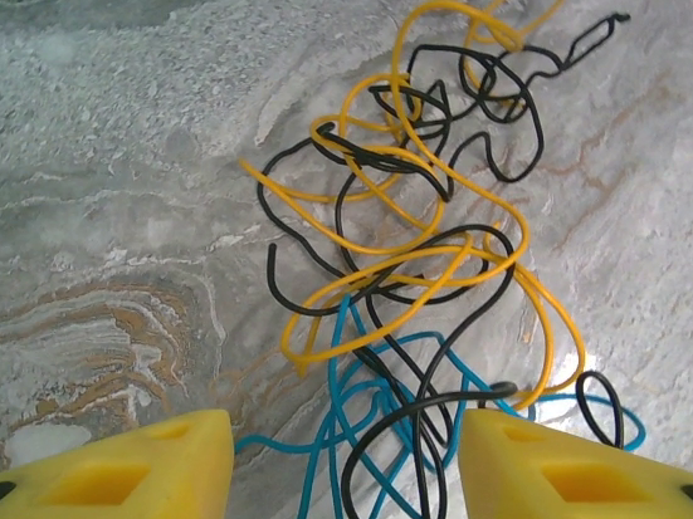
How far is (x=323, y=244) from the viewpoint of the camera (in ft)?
0.510

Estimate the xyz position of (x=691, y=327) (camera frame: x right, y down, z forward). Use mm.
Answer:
(115, 23, 165)

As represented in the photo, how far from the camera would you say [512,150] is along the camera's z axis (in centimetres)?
17.3

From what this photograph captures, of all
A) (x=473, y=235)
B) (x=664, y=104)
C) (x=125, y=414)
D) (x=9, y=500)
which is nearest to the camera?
(x=9, y=500)

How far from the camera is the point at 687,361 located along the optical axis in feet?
0.530

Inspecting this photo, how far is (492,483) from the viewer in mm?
76

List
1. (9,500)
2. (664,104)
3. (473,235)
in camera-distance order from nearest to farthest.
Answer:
(9,500)
(473,235)
(664,104)

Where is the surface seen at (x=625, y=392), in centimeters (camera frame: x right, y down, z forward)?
(8.8, 4.2, 15.6)

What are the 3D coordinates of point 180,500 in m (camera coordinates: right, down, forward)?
(-0.023, 0.033, 0.068)

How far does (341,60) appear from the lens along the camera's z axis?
6.80 inches

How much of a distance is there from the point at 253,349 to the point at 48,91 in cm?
10.7

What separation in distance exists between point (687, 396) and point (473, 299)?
75 millimetres

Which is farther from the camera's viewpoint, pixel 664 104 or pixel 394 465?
pixel 664 104

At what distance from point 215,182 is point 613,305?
135 millimetres

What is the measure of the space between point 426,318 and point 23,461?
0.120 m

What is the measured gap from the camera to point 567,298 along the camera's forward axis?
0.530 ft

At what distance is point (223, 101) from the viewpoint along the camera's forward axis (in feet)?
0.535

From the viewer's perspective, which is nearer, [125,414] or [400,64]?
[125,414]

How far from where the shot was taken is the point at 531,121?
0.177 m

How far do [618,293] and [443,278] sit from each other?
7.3cm

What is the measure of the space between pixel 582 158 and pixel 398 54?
7.5 centimetres

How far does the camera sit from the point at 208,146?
0.158m

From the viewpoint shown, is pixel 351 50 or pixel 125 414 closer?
pixel 125 414
